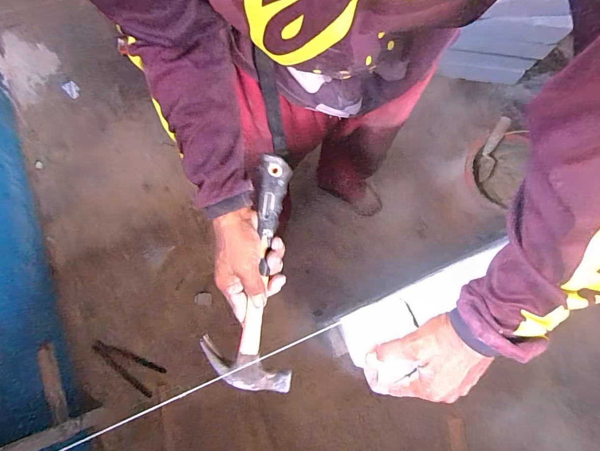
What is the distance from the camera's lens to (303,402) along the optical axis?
45.25 inches

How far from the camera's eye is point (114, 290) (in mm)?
1112

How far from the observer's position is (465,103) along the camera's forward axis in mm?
1443

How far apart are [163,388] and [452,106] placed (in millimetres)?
1472

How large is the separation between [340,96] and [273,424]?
102.7 centimetres

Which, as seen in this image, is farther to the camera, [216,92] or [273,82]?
[273,82]

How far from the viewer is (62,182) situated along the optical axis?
4.068 feet

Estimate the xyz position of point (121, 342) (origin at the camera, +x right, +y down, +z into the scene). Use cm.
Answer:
(-55.5, 36.3, 110.0)

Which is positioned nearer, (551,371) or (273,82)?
(273,82)

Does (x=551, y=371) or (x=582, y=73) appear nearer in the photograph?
(x=582, y=73)

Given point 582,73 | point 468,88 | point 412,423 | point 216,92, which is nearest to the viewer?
point 582,73

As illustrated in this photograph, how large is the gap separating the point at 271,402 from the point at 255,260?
89.4 centimetres

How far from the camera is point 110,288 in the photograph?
1.113 m

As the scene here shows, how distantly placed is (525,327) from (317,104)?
0.359m

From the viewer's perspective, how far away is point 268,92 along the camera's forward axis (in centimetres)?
50.3

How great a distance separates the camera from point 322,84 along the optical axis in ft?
1.474

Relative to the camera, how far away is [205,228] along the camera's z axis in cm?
128.1

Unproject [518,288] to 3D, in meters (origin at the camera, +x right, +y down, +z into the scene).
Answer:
(0.177, 0.051, 0.287)

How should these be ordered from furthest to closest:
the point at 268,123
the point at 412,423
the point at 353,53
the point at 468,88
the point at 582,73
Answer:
the point at 468,88
the point at 412,423
the point at 268,123
the point at 353,53
the point at 582,73

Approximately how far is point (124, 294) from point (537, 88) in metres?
1.679

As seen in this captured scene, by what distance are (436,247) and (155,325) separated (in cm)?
99.7

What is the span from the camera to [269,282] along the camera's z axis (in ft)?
1.472

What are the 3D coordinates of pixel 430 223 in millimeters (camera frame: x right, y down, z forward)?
(468, -6, 1272)
